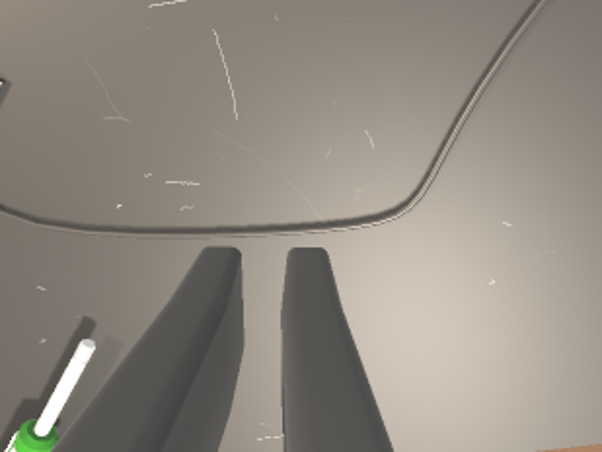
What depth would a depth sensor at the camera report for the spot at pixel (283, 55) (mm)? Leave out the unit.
261
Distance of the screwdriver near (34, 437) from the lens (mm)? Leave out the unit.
328
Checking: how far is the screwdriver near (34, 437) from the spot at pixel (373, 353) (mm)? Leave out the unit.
177
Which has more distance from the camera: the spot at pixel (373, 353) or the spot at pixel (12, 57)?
spot at pixel (373, 353)
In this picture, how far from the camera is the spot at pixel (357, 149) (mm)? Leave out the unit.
275
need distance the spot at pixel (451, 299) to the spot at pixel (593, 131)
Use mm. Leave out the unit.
102
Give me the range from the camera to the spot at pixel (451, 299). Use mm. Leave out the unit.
303
